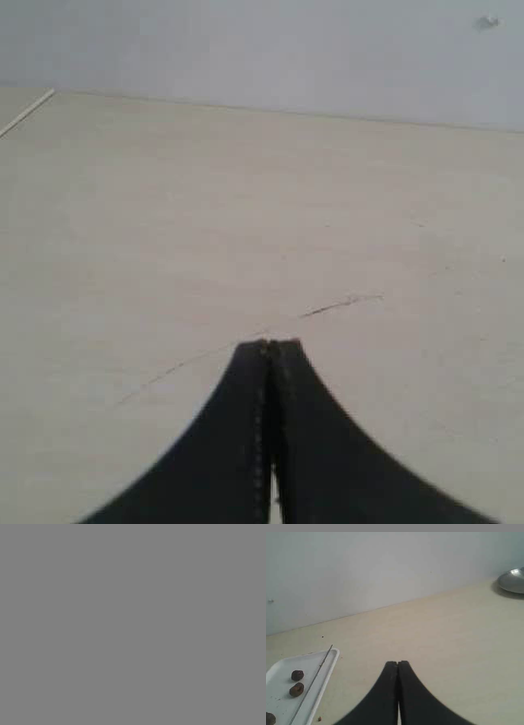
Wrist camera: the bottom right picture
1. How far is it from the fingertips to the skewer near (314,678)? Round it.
38 cm.
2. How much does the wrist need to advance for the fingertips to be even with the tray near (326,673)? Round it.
28 cm.
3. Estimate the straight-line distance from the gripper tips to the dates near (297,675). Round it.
40 cm.
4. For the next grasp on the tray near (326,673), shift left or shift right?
Left.
